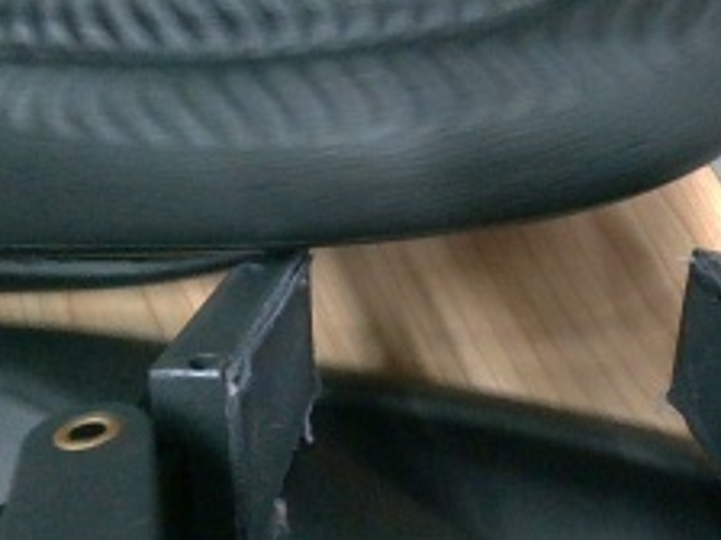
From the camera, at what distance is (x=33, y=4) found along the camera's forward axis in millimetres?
133

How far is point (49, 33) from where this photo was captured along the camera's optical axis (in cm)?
12.7

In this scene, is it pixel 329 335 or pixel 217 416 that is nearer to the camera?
pixel 217 416

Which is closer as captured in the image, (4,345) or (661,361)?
(4,345)

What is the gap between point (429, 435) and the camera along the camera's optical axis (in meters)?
0.14

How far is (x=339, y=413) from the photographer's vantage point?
13.8cm

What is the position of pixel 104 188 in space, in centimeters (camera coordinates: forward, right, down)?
(10.7, -3.7, -1.2)

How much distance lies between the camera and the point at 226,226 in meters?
0.11

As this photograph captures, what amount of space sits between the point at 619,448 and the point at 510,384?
0.03 m

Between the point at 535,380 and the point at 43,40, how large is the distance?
11.5 cm

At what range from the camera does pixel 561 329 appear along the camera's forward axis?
6.02 inches

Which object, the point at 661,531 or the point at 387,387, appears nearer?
the point at 661,531

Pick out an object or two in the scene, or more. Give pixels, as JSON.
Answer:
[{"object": "upturned sole", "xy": [233, 62]}]

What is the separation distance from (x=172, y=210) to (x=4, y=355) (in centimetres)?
4.6

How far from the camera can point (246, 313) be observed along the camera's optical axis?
78 mm

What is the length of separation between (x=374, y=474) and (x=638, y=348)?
67 millimetres

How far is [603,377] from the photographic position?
149mm

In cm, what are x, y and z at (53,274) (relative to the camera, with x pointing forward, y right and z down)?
(13.4, -5.6, 0.1)
